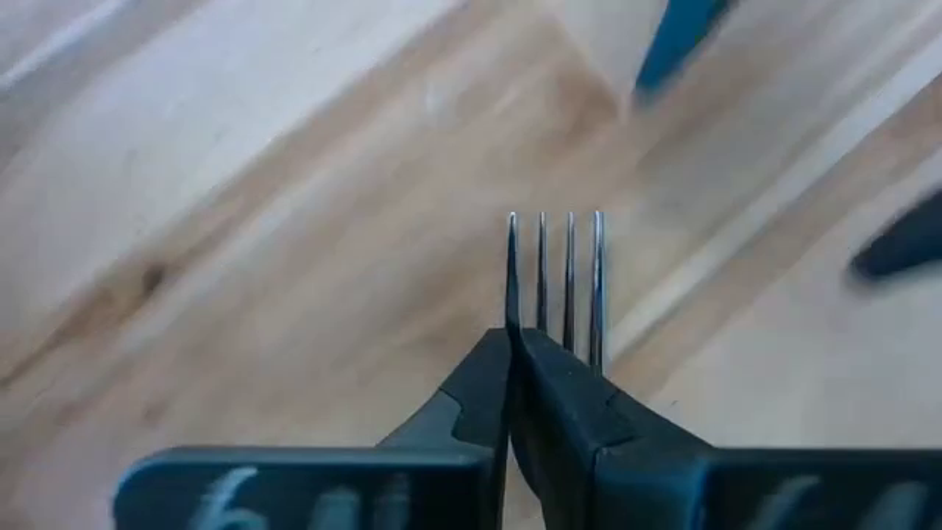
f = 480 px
<question>whats the distance gripper tips -> the fork at (570, 295)
Answer in millimetres.</question>
<answer>18 mm</answer>
